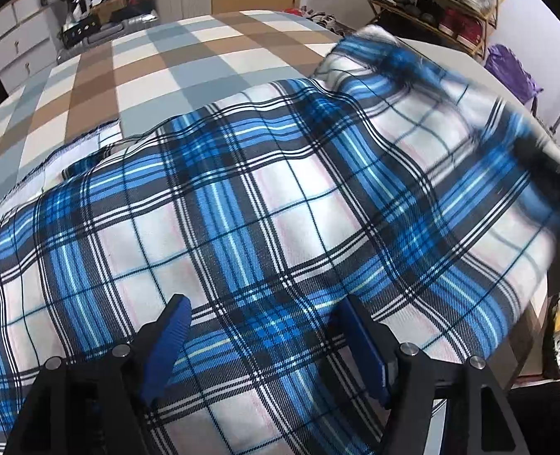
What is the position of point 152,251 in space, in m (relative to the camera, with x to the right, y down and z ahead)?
(-0.056, 0.011, 0.104)

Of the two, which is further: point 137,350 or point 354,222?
point 354,222

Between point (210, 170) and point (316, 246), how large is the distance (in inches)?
2.42

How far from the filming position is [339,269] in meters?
0.115

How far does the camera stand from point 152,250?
104mm

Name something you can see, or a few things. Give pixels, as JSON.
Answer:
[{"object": "purple bag", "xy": [510, 72]}]

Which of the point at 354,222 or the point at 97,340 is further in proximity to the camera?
the point at 354,222

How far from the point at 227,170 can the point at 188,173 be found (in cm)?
2.0

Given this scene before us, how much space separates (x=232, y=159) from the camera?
0.394 feet

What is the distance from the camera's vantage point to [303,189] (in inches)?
4.77

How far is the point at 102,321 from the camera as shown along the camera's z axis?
0.087 m

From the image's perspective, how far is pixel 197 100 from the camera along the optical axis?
0.187 meters

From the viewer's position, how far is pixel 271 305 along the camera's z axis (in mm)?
106

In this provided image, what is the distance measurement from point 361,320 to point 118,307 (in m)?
0.100

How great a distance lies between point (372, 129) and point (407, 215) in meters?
0.052

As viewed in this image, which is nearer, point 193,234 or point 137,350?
point 137,350

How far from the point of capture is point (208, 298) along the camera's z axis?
0.338ft

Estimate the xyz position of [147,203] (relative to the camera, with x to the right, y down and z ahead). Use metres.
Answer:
(-0.063, -0.011, 0.109)
